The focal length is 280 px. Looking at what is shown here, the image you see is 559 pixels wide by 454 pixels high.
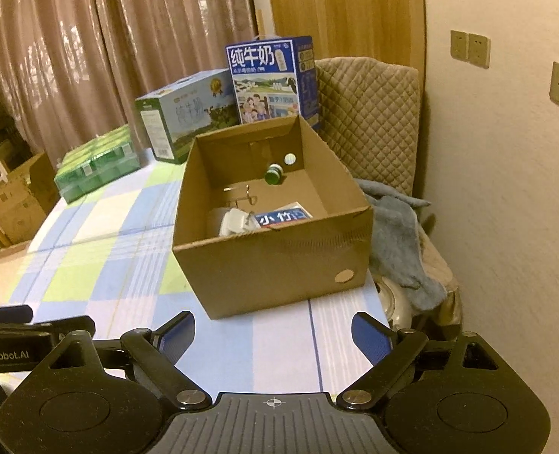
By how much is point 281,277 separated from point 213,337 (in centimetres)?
11.7

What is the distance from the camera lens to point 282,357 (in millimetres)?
298

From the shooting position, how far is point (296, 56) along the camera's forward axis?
591 millimetres

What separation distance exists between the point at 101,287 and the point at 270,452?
49.1cm

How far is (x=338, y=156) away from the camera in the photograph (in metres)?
0.88

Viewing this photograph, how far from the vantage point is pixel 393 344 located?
8.6 cm

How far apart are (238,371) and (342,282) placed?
0.17 meters

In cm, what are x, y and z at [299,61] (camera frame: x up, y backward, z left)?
(40.6, -60.5, -5.0)

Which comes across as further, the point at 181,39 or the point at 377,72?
the point at 181,39

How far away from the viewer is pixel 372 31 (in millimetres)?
687

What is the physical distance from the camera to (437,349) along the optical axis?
75 mm

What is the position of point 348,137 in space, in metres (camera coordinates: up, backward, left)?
(0.285, -0.844, -0.218)

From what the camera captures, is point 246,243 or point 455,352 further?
point 246,243

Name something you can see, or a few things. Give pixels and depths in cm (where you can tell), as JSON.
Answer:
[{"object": "box", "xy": [274, 274], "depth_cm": 31.2}, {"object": "blue packet", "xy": [283, 219]}, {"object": "grey cloth", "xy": [403, 243], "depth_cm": 77.1}, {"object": "quilted chair", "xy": [368, 119], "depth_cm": 81.2}, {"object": "green bottle", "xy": [274, 174], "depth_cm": 56.1}, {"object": "white plug", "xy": [236, 221], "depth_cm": 41.9}]

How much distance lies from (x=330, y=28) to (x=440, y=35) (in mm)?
350

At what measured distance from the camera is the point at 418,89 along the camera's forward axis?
756 millimetres

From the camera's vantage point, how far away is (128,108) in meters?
1.41

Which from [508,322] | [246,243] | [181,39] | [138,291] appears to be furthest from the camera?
[181,39]
